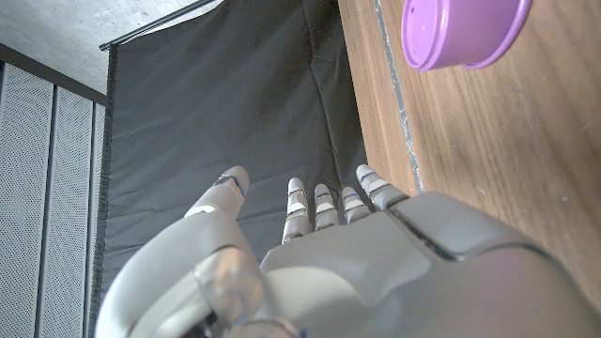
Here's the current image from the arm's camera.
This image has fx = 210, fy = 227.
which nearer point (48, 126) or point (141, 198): Point (141, 198)
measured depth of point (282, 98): 622 millimeters
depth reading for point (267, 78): 647 millimeters
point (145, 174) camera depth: 674 millimeters
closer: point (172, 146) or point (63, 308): Point (172, 146)
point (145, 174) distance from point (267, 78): 483 millimeters
